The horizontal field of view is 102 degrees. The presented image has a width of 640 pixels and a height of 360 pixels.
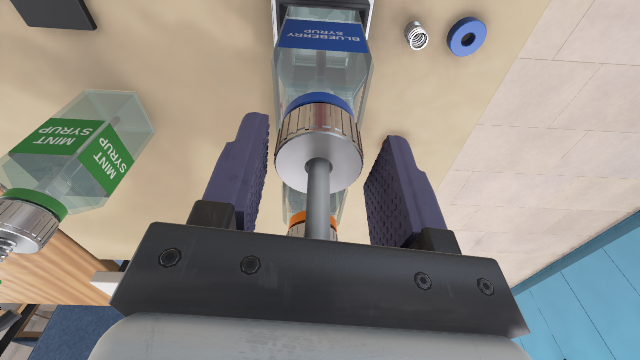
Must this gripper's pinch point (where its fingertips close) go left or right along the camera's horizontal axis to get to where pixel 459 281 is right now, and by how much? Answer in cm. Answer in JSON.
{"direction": "right", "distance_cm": 3.6}

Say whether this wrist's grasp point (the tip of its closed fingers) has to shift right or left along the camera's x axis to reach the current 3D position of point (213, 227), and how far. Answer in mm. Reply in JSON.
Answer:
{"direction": "left", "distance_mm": 30}

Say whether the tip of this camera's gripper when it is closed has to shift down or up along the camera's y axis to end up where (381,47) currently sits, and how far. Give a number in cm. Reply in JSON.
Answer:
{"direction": "up", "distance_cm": 11.8}

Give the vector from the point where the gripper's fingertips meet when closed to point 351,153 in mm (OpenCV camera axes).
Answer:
(13, 1, -14)

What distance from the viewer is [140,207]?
459 millimetres

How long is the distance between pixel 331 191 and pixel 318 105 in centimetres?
4.4

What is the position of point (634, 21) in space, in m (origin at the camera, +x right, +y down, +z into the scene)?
(1.083, -0.546, 0.895)

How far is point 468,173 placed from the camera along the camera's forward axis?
57.40 inches

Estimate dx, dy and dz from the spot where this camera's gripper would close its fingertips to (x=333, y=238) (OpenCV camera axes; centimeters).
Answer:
(0.9, 5.8, 7.1)

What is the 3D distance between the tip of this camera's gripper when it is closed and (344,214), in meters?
0.347

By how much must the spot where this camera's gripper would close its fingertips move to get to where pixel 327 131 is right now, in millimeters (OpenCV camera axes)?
(2, -8, -22)

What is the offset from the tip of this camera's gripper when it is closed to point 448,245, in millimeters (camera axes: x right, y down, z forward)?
(39, 33, -49)

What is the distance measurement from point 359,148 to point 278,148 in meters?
0.036

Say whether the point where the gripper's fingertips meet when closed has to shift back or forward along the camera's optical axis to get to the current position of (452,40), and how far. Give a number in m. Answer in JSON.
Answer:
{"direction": "forward", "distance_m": 0.108}

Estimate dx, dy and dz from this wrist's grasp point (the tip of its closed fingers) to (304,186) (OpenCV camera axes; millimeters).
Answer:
(-9, 16, 3)

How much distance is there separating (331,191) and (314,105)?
0.044 m

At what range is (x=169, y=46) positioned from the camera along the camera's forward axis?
0.257 metres

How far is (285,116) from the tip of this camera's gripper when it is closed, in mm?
28

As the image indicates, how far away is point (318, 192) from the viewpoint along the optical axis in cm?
10.7

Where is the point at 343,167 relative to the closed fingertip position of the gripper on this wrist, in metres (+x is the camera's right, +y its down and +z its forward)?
(0.010, 0.007, -0.007)
